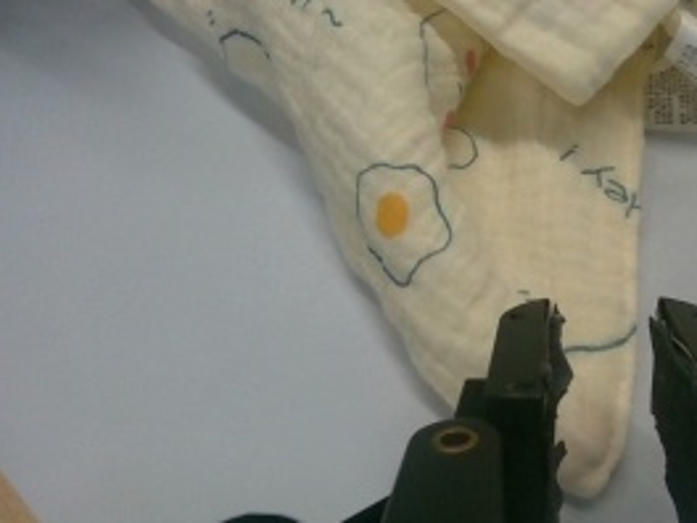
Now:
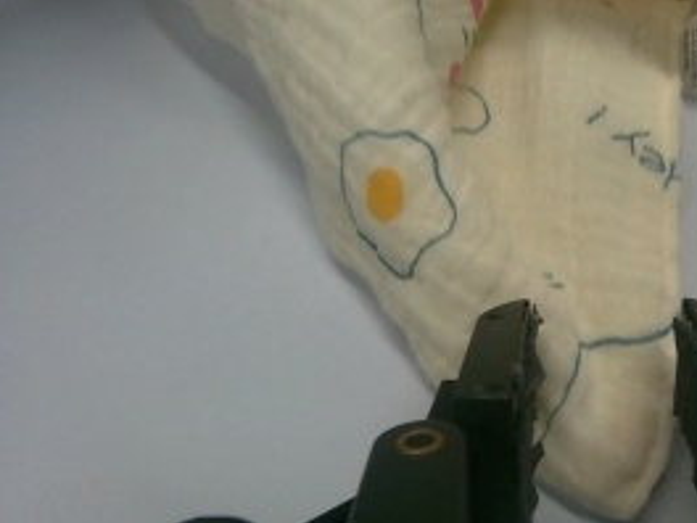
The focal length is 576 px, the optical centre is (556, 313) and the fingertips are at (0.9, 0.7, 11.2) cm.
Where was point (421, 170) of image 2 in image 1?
[423, 196]
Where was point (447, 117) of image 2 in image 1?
[445, 155]
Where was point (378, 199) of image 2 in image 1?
[386, 219]
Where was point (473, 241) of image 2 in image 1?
[465, 257]
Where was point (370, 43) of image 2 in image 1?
[386, 92]
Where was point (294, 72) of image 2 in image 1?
[322, 114]
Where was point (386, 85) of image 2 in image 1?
[398, 127]
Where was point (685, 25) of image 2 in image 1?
[650, 68]
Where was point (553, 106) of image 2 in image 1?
[531, 146]
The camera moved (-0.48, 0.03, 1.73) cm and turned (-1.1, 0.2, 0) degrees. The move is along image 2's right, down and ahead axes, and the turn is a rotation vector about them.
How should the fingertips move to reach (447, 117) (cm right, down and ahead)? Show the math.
Same point in image 1: (445, 155)
Lens distortion: small
Without the rotation = (445, 155) rotated by (1.1, -0.2, 0) degrees = (442, 143)
Disparity in y = 143 − 117 = 26 px
Pixels from centre = 143 − 313 = -170 px
Depth = (focal length × move down − pixels from centre × move ahead) / disparity = (576 × 0.03 − (-170) × 1.73) / 26 = (17.28 − (-294.1)) / 26 = 311.38 / 26 = 12.0 cm
Right of the camera = (x − centre x) × depth / focal length = (447 − 556) × 12.0 / 576 = -2.3 cm
Down from the camera = (y − centre y) × depth / focal length = (117 − 313) × 12.0 / 576 = -4.1 cm
Offset = (right, down, depth) − fingertips = (-2.3, -4.1, 12.0) − (0.9, 0.7, 11.2) = (-3.2, -4.8, 0.8) cm
Between the fingers? no
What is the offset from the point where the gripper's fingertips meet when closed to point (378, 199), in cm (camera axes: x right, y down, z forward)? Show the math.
Same point in image 1: (386, 219)
Lens distortion: small
Without the rotation = (386, 219) rotated by (1.1, -0.2, 0) degrees = (383, 208)
Disparity in y = 208 − 199 = 9 px, too small to triangulate
Depth ≈ 10.6 cm
Right of the camera = (x − centre x) × depth / focal length = (378 − 556) × 10.6 / 576 = -3.3 cm
Down from the camera = (y − centre y) × depth / focal length = (199 − 313) × 10.6 / 576 = -2.1 cm
Offset = (right, down, depth) − fingertips = (-3.3, -2.1, 10.6) − (0.9, 0.7, 11.2) = (-4.2, -2.8, -0.6) cm
Between the fingers? no
